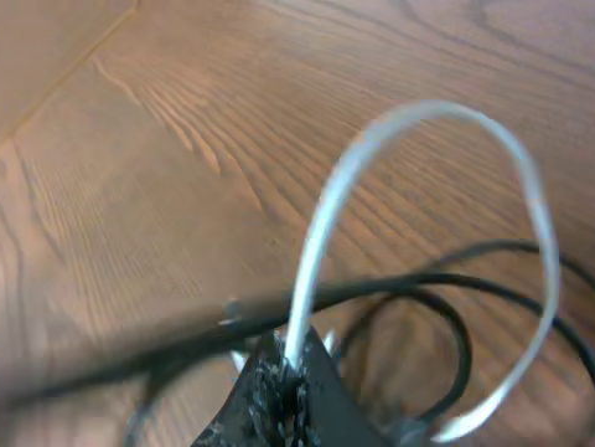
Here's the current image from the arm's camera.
Of point column 500, row 129 and point column 439, row 39, the one farther from the camera is point column 439, row 39.
Between point column 233, row 328 and point column 15, row 225, the greater distance from the camera belongs to point column 15, row 225.
Point column 48, row 417 lies at roughly 12.6 inches from the camera.
Point column 500, row 129 lies at a distance from point column 15, row 225 of about 22.1 inches.
The camera's distance to point column 120, row 219 comes out to 16.2 inches.
The distance between the lens and point column 357, row 139 is 12.8 inches.
